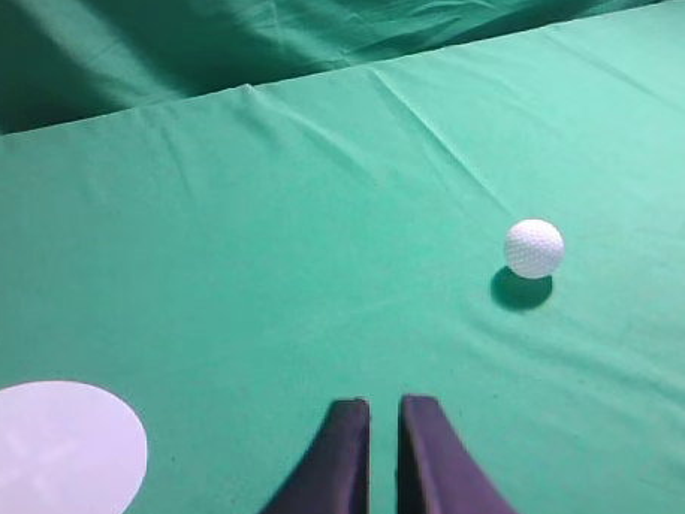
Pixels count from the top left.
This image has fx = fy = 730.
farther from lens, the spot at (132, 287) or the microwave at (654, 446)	Can't see any microwave.
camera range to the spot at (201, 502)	0.38 m.
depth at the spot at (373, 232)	0.55 m.
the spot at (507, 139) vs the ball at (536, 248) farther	The spot at (507, 139).
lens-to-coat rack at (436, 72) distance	No coat rack in this image.
